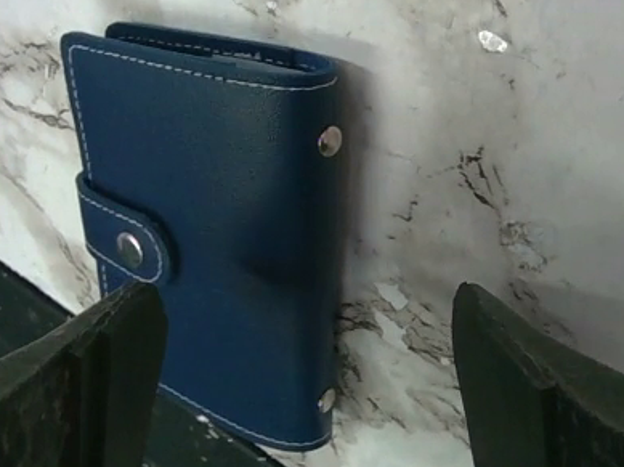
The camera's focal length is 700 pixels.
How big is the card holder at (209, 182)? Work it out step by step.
True size ≈ 10.8 cm
Edge pixels: (200, 34), (213, 421)
Size in the image = √((213 − 200)² + (421 − 34)²) = 387 px
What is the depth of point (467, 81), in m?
0.139
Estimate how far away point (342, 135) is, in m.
0.154
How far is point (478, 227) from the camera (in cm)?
15.0
